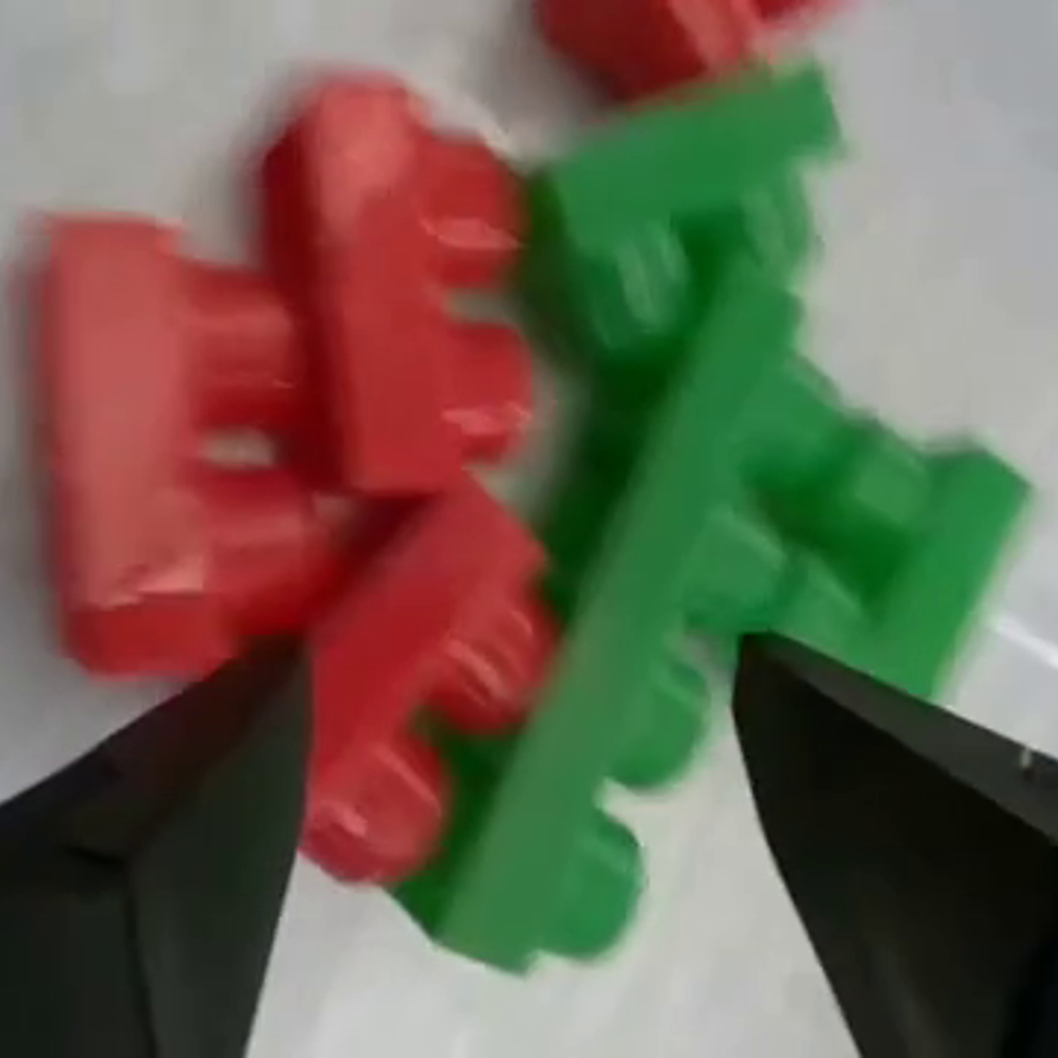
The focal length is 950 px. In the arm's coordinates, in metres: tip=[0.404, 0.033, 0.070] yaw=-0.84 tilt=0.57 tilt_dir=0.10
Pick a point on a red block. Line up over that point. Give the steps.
Red block: at (433, 636)
Spot straight below the gripper: (420, 670)
Offset right in the picture ≈ 0.003 m
Offset up in the picture ≈ 0.006 m
Picture right, in the arm's axes = (cos(yaw), sin(yaw)) = (cos(-0.84), sin(-0.84)) = (0.667, -0.745)
Picture up, in the arm's axes = (-sin(yaw), cos(yaw)) = (0.745, 0.667)
Move = offset right · picture right + offset up · picture up = 0.003 · (0.667, -0.745) + 0.006 · (0.745, 0.667) = (0.006, 0.002) m
Goal = tip + move = (0.404, 0.033) + (0.006, 0.002) = (0.410, 0.035) m
Length of the move = √(0.006² + 0.002²) = 0.006 m
Lined up before moving (within 0.02 m)? 0.006 < 0.02, so yes
